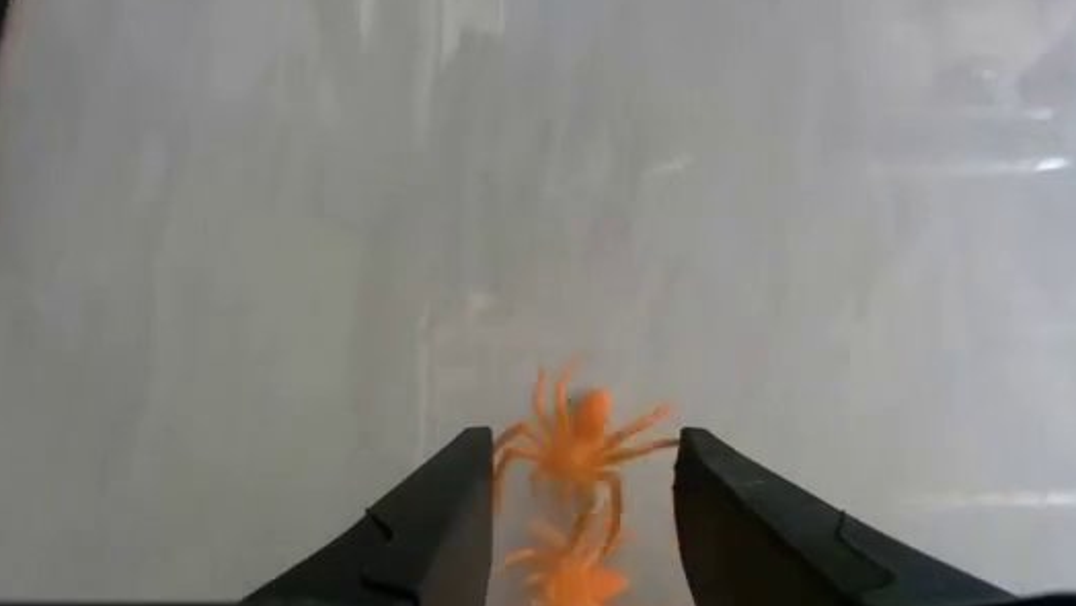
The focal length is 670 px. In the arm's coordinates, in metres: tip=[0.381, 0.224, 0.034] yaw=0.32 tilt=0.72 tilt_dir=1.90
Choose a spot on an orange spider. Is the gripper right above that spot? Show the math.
Orange spider: pixel (580, 424)
Where the gripper would land: (582, 504)
Gap right in the image ≈ -0.001 m
Gap up in the image ≈ 0.017 m
Image right, in the arm's axes = (cos(yaw), sin(yaw)) = (cos(0.32), sin(0.32)) = (0.949, 0.315)
Image up, in the arm's axes = (-sin(yaw), cos(yaw)) = (-0.315, 0.949)
Move = gap right × image right + gap up × image up = -0.001 × (0.949, 0.315) + 0.017 × (-0.315, 0.949) = (-0.006, 0.016) m
Goal = tip + move = (0.381, 0.224) + (-0.006, 0.016) = (0.375, 0.240) m
Length of the move = √((-0.006)² + 0.016²) = 0.017 m
Lined up (within 0.02 m)? 0.017 < 0.02, so yes
